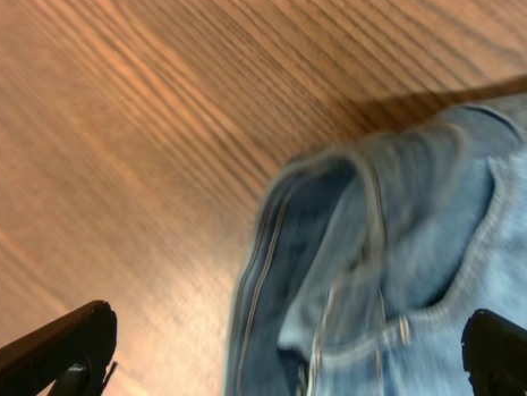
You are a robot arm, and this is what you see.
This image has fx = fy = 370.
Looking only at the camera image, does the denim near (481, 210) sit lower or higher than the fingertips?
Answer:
higher
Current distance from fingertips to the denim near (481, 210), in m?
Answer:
0.13 m
